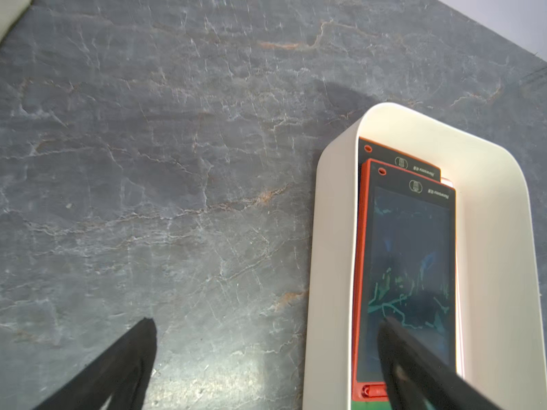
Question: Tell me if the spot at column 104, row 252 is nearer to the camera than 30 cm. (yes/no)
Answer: yes

